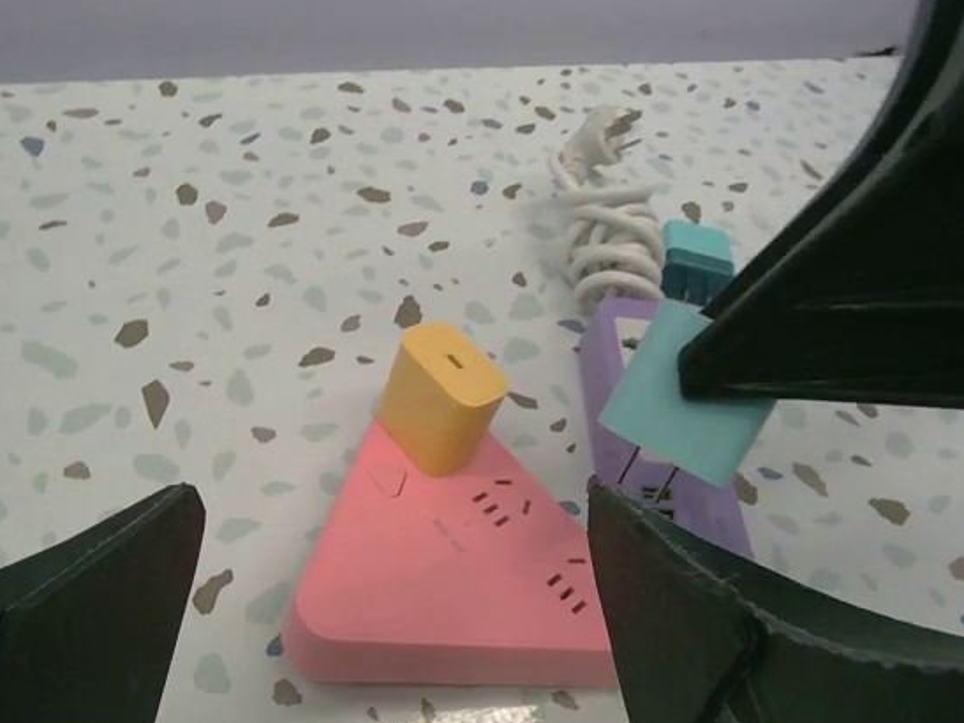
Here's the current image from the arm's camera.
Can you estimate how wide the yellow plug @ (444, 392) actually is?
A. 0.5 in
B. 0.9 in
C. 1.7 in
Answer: C.
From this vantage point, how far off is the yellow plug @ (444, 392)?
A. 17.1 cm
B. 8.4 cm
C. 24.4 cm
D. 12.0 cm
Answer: C.
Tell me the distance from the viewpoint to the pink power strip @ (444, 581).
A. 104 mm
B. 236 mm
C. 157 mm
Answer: B.
